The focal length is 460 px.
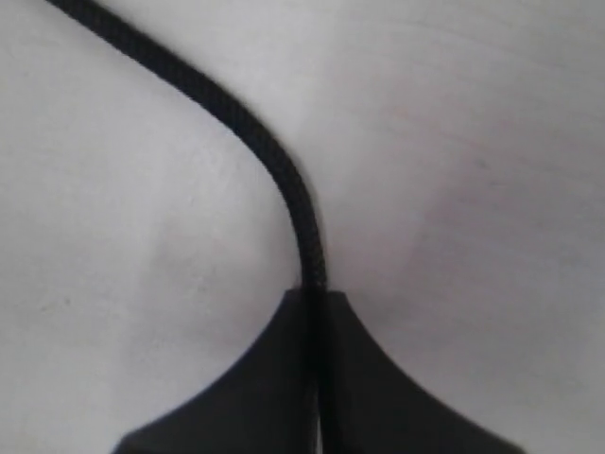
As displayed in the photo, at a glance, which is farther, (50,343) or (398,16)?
(50,343)

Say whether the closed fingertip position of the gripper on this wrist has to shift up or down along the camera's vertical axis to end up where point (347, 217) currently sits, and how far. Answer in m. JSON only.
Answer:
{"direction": "up", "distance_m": 0.032}

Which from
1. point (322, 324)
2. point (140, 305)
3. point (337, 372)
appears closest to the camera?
point (337, 372)

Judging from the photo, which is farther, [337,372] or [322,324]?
[322,324]

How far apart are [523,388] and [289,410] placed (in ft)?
0.269

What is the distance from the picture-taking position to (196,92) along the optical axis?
0.110 metres

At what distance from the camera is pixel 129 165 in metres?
0.117

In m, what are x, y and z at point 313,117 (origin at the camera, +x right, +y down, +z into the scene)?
(0.003, -0.021, 0.110)

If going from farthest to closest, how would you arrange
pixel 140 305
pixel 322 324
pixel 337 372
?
pixel 140 305, pixel 322 324, pixel 337 372

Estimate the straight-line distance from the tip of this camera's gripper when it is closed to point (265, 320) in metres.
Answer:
0.012

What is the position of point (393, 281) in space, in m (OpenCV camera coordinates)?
(0.023, 0.018, 0.117)

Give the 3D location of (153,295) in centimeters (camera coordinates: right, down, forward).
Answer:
(-3.9, 2.3, 12.4)

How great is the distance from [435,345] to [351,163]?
5.2 centimetres

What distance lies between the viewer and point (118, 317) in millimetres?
127

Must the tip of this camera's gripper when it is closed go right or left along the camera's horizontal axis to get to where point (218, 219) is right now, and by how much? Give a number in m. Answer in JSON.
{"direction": "left", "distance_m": 0.022}

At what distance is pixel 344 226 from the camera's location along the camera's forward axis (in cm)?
11.5

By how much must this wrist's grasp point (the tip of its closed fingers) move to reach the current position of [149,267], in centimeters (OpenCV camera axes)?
(-4.1, -1.8, 0.2)

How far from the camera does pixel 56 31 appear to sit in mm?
111

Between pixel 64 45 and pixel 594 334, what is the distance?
0.477ft

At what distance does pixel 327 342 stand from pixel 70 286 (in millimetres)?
75

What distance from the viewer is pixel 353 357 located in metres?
0.084

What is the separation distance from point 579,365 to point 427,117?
0.240ft

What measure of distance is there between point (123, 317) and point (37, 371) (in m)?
0.032

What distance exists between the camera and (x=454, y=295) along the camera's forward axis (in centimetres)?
11.6

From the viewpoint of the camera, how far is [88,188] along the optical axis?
0.119 metres

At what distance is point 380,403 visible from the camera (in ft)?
0.224

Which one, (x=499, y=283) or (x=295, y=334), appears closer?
(x=295, y=334)
